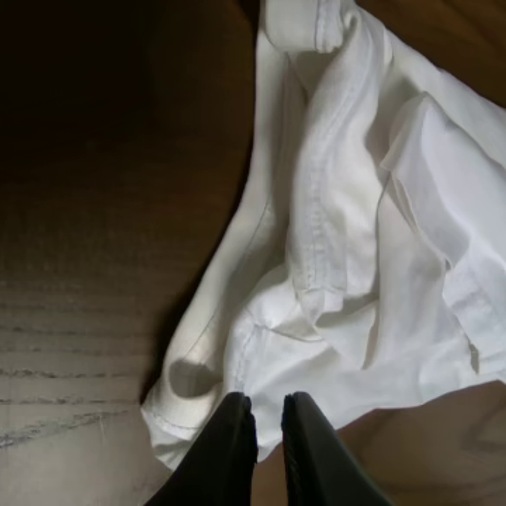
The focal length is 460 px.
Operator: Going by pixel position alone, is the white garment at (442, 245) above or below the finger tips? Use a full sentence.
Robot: In the frame, the white garment at (442, 245) is above the finger tips.
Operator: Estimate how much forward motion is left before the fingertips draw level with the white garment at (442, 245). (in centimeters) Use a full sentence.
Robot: Along where the gripper points, the separation between its tips and the white garment at (442, 245) is 9.1cm.
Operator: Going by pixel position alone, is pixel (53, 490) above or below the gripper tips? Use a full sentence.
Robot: Pixel (53, 490) appears below the gripper tips in the picture.
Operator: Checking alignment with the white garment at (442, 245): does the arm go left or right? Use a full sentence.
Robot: The white garment at (442, 245) is positioned to the gripper's right.
